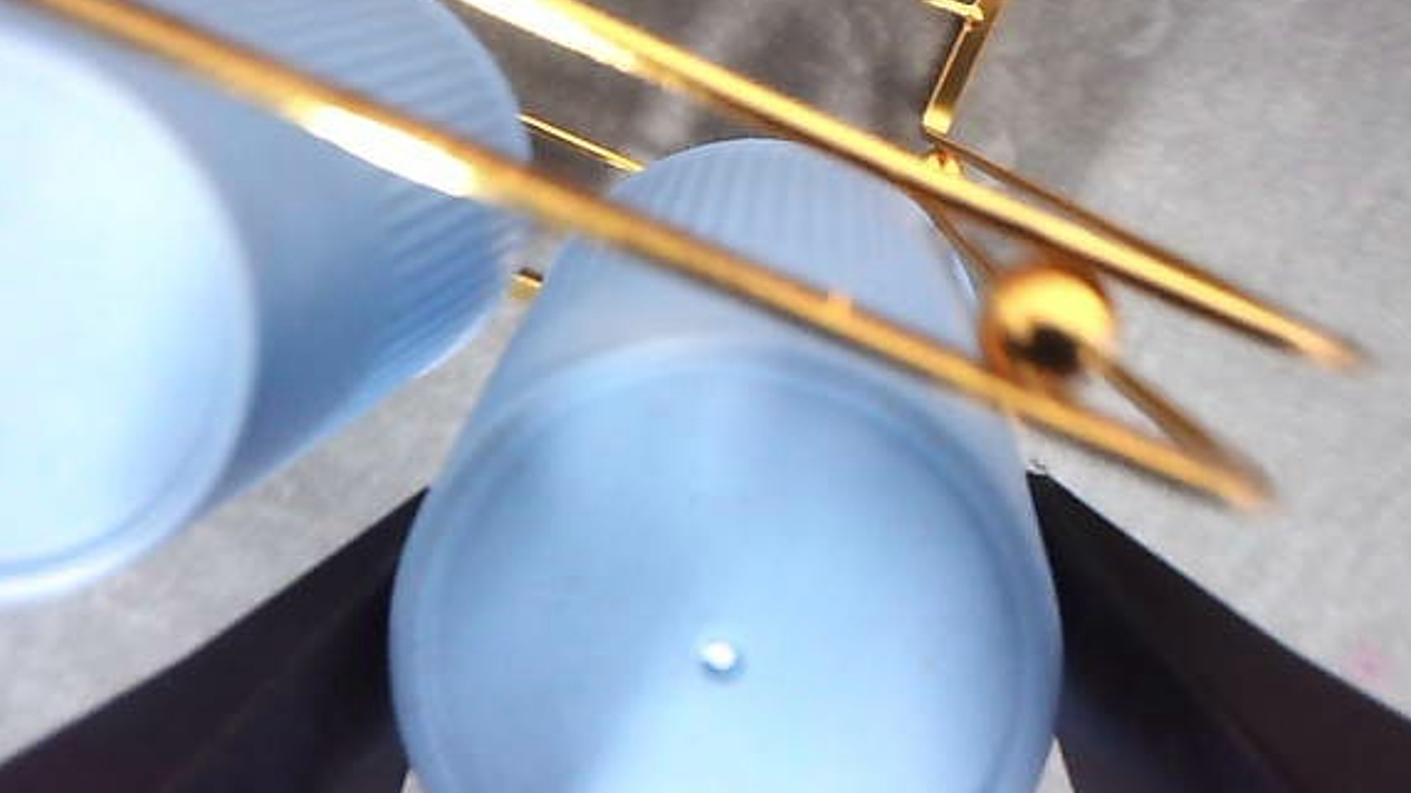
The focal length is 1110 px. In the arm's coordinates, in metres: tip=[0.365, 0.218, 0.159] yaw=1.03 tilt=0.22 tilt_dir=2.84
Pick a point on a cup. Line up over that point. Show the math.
Cup: at (720, 633)
Spot straight below the gripper: (737, 523)
Gap right in the image: about 0.000 m
Gap up in the image: about 0.004 m
Image right, in the arm's axes = (cos(yaw), sin(yaw)) = (cos(1.03), sin(1.03)) = (0.515, 0.857)
Image up, in the arm's axes = (-sin(yaw), cos(yaw)) = (-0.857, 0.515)
Move = gap right * image right + gap up * image up = 0.000 * (0.515, 0.857) + 0.004 * (-0.857, 0.515) = (-0.003, 0.002) m
Goal = tip + move = (0.365, 0.218) + (-0.003, 0.002) = (0.362, 0.220) m
Distance to move = sqrt((-0.003)^2 + 0.002^2) = 0.004 m
Lined up before moving (within 0.02 m)? 0.004 < 0.02, so yes
